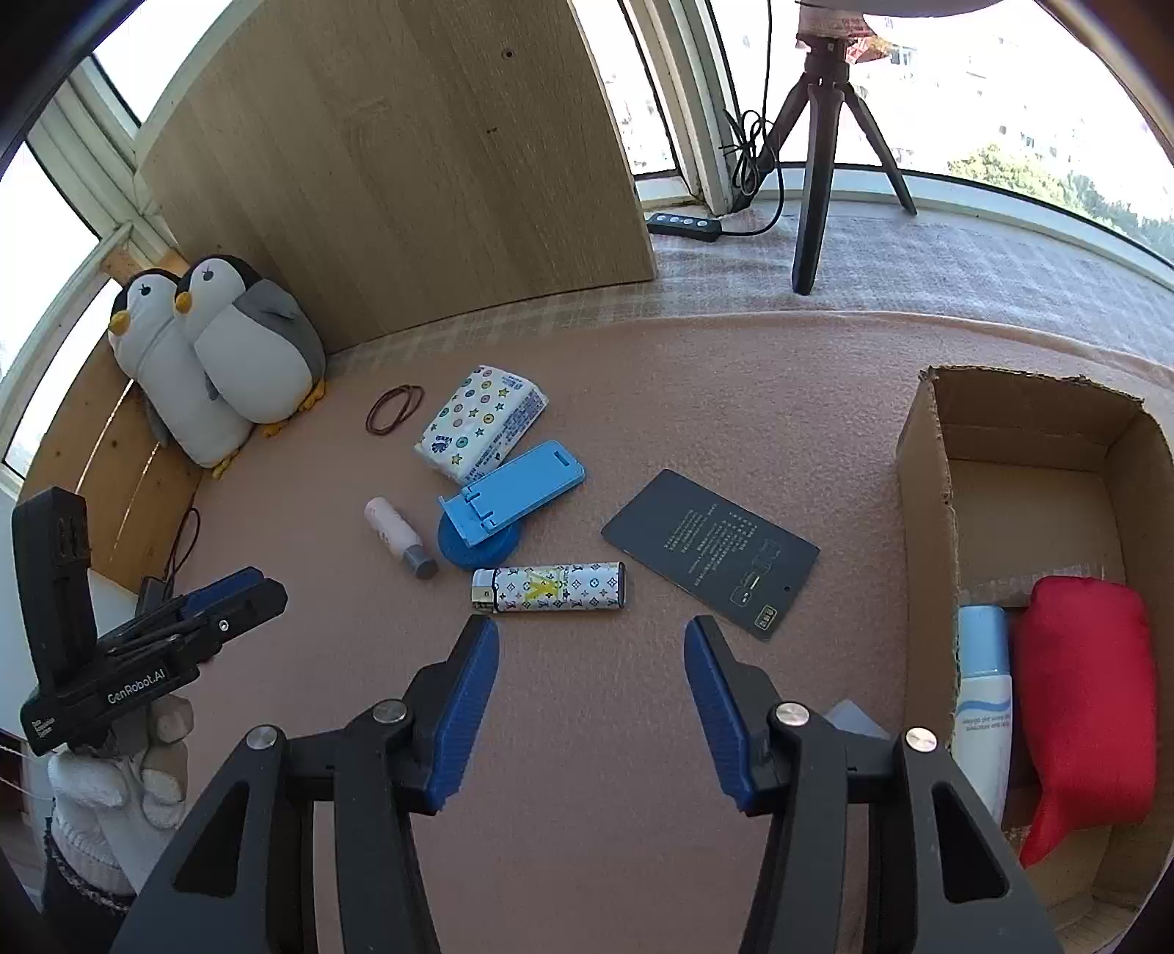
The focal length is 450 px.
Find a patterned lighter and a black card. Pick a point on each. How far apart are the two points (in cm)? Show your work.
Patterned lighter: pixel (572, 584), depth ≈ 21.5 cm
Black card: pixel (719, 551), depth ≈ 20.8 cm
Difference across the image ≈ 7.1 cm
Depth difference = 21.5 − 20.8 = 0.7 cm
Distance = √(difference across the image² + depth difference²) = √(7.1² + 0.7²) = 7.1 cm
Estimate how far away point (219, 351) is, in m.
0.322
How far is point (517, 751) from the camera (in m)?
0.196
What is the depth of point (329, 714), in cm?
23.8
